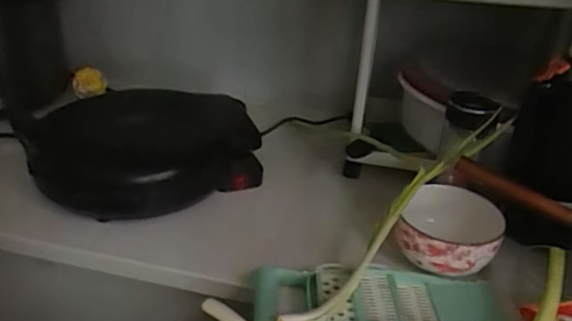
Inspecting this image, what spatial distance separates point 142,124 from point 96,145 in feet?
0.21

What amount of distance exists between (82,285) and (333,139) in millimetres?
399

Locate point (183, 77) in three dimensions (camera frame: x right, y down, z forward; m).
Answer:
(-0.194, -0.157, 1.045)

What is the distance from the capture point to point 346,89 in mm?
900

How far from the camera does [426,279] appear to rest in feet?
2.07

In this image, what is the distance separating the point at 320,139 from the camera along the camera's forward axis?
32.55 inches

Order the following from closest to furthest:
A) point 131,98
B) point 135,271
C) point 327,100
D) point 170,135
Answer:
point 135,271 → point 170,135 → point 131,98 → point 327,100

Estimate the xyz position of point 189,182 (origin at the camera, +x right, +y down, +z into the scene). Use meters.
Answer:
(-0.122, 0.028, 0.698)

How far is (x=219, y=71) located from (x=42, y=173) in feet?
1.26

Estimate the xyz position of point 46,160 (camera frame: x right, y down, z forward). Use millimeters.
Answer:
(-310, -1, 713)

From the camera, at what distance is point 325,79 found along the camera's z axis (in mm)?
900

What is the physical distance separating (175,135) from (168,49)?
1.131 ft

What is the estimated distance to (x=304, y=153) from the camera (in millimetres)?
859

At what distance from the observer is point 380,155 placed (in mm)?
769

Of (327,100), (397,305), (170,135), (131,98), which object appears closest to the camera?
(397,305)

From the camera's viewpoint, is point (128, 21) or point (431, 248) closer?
point (431, 248)

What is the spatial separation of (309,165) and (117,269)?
333 millimetres

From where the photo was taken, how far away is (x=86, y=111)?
76.6cm

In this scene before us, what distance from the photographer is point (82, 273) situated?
735 mm

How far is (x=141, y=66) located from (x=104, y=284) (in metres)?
0.48

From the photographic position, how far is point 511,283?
0.65 metres

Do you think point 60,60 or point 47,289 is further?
point 60,60
